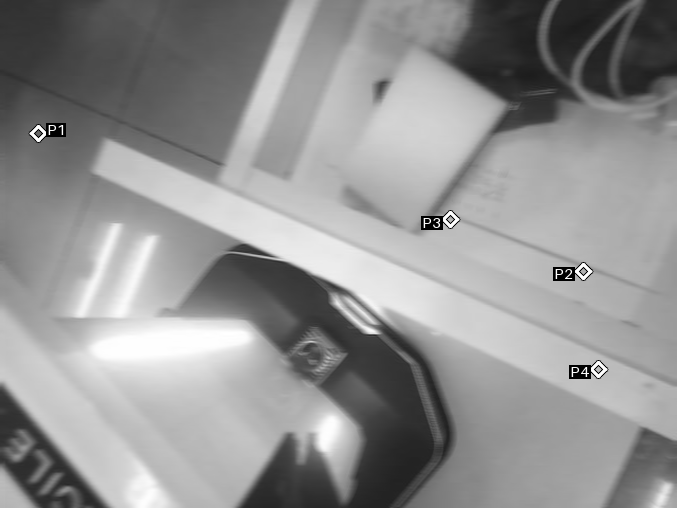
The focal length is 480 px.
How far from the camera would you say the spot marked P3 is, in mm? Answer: The depth is 349 mm.
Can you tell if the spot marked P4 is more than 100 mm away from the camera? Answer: yes
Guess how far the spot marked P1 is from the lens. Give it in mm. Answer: It's about 1150 mm away.
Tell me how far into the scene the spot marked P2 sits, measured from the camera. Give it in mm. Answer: Close to 328 mm.
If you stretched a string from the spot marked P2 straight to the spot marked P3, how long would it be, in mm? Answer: Close to 95 mm.
